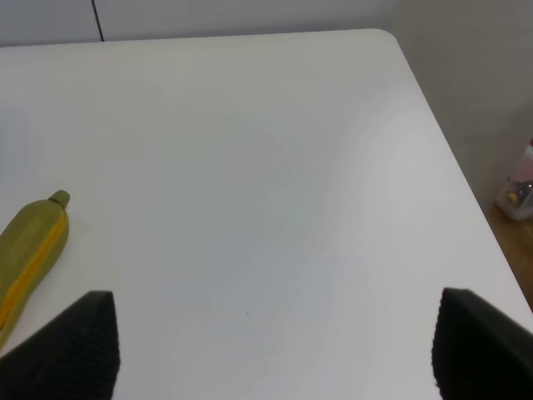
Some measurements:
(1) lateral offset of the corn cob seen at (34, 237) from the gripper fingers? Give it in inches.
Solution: left: 7.6
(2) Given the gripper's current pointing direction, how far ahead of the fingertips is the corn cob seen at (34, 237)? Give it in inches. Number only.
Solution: 11.6
